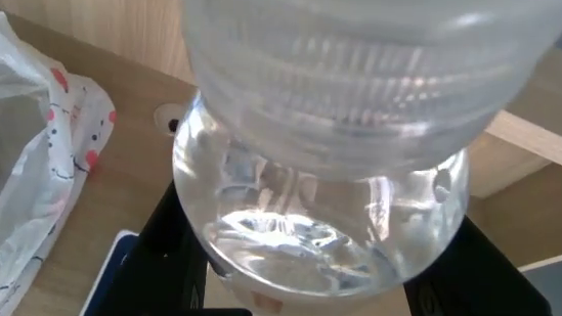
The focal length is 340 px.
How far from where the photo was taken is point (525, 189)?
53.5 cm

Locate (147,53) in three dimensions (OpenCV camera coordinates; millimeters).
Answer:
(-194, -152, 478)

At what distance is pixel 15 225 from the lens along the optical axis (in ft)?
0.94

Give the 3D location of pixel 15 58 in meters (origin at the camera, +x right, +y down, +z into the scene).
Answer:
(-0.267, -0.100, 0.321)

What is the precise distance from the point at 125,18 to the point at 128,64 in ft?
0.24

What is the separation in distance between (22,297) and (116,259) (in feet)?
0.32

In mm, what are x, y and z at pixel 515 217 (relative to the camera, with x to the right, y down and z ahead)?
(368, 94, 536)

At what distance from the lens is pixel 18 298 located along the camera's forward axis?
295mm

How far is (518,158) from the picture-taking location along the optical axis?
0.53m

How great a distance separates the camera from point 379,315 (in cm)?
45.3

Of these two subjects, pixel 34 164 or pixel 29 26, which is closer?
pixel 34 164

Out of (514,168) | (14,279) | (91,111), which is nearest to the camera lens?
(14,279)

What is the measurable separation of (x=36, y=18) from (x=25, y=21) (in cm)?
1.8

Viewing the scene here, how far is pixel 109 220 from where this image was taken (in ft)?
1.25

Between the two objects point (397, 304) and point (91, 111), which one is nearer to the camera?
point (91, 111)

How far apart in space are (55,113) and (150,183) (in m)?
0.14

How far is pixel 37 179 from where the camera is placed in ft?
1.03

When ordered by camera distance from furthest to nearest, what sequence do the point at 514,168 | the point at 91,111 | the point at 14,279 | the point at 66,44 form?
1. the point at 514,168
2. the point at 66,44
3. the point at 91,111
4. the point at 14,279

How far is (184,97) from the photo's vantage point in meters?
0.51

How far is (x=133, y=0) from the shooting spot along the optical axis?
16.21 inches

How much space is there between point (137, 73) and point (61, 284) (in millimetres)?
305

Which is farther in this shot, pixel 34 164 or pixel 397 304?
pixel 397 304

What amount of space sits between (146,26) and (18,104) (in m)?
0.18
